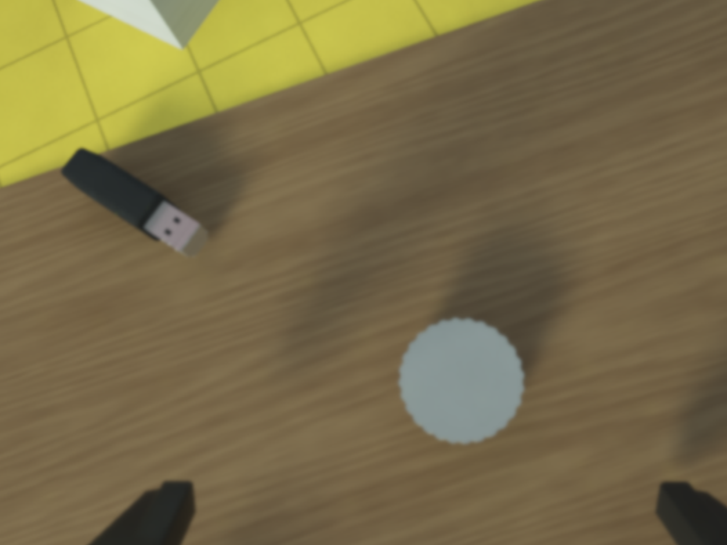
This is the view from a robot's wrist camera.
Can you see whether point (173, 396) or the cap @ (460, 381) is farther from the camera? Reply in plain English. Depth comparison of point (173, 396) and the cap @ (460, 381): the farther is point (173, 396).
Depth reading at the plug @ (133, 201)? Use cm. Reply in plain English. The plug @ (133, 201) lies at roughly 14.5 cm from the camera.
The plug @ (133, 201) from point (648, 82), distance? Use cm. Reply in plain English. A straight line from the plug @ (133, 201) to point (648, 82) would be 13.1 cm long.
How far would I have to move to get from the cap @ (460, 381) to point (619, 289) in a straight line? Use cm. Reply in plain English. A string stretched from the cap @ (460, 381) to point (619, 289) would measure 4.6 cm.
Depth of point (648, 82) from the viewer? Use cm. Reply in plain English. Seen from the camera, point (648, 82) lies at a depth of 14.9 cm.
